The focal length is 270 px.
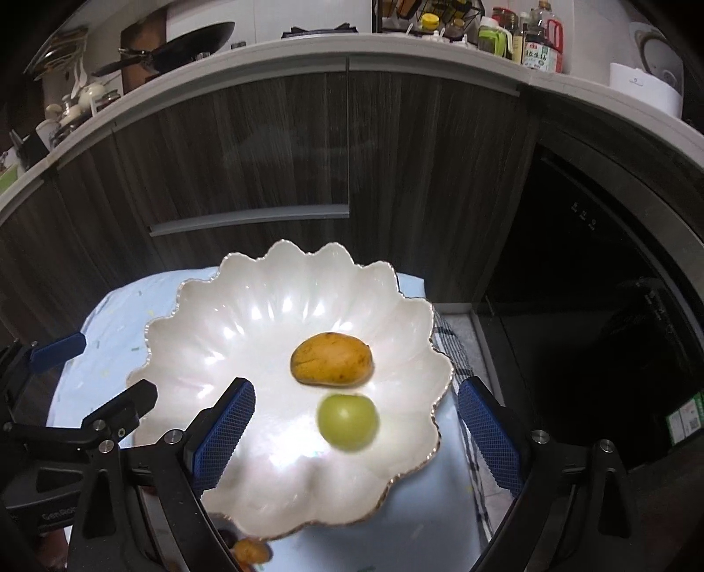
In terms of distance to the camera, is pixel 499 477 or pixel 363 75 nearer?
pixel 499 477

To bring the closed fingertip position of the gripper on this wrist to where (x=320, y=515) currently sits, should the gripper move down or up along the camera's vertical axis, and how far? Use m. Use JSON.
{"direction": "down", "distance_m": 0.102}

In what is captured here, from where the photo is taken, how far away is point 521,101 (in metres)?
0.37

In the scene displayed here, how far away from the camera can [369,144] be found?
487 millimetres

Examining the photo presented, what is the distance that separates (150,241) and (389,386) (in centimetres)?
79.1

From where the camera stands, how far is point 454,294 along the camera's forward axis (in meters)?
0.82

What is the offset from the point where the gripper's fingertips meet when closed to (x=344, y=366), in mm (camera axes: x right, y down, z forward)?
(-12, 18, 106)

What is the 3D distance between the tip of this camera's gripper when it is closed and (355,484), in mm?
107

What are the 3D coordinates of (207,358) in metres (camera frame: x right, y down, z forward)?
(-0.163, 0.060, 0.261)

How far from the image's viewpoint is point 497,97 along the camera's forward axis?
37.9cm

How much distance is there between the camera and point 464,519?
159mm

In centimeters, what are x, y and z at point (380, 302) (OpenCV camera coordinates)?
(2.4, -0.2, 27.0)

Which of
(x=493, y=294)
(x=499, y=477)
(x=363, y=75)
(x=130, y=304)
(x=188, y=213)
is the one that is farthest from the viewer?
(x=493, y=294)

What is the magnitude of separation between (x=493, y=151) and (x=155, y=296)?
0.71 metres

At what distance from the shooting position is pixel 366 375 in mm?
245

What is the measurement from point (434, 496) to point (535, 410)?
18.31 inches

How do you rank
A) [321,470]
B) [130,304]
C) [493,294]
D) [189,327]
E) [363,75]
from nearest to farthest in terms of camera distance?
[321,470], [189,327], [130,304], [363,75], [493,294]

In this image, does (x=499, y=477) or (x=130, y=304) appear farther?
(x=130, y=304)

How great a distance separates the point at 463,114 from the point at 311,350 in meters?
0.53

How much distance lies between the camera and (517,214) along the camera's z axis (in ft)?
1.76

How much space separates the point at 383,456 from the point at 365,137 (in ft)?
1.76

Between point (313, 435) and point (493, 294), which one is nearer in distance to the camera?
point (313, 435)

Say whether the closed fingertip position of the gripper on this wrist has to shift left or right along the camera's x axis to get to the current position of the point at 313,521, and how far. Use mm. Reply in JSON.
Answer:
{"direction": "left", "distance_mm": 28}

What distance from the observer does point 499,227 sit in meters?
0.62

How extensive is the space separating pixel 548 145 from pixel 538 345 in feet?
1.40

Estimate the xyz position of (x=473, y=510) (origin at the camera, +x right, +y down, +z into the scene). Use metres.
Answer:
(0.098, 0.174, 0.163)

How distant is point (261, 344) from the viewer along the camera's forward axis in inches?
11.28
